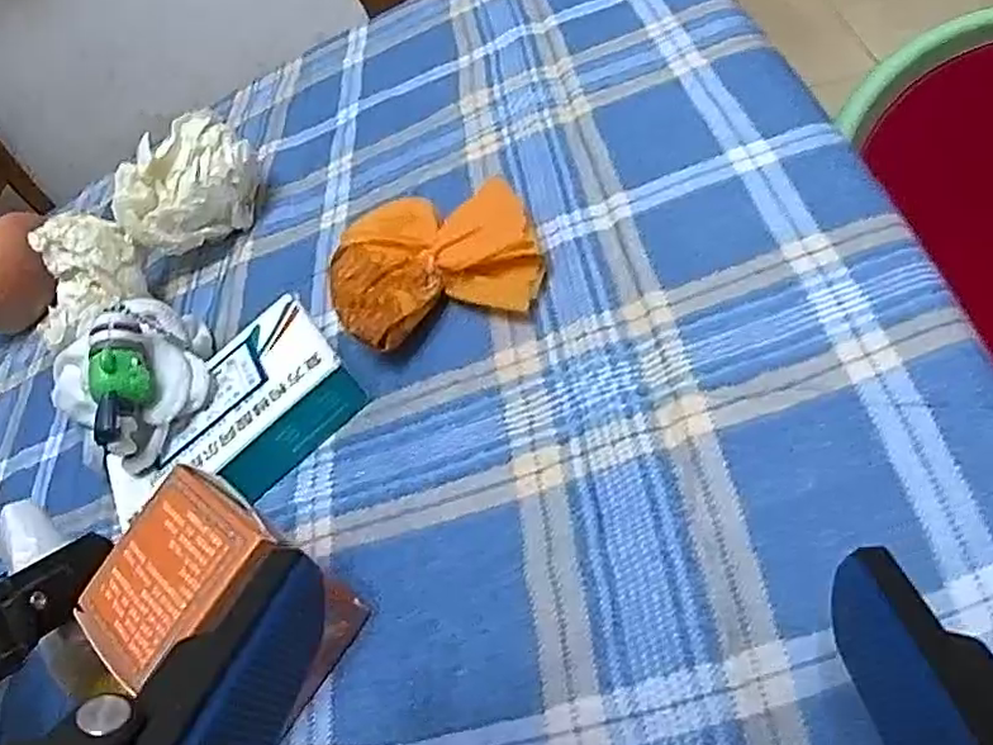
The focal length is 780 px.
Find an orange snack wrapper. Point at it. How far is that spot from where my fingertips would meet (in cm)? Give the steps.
Where the fingertips would meet: at (581, 567), depth ≈ 12.9 cm
Orange snack wrapper: at (393, 264), depth ≈ 23.0 cm
Ahead = object depth - fingertip depth = 23.0 - 12.9 = 10.1 cm
Right of the fingertips ≈ -5.6 cm
Down from the fingertips ≈ -6.4 cm
Straight-line distance = √(ahead² + right² + down²) = √(10.1² + (-5.6)² + (-6.4)²) = 13.2 cm
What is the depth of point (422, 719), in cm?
15.8
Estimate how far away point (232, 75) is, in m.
1.57
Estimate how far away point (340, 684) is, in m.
0.17
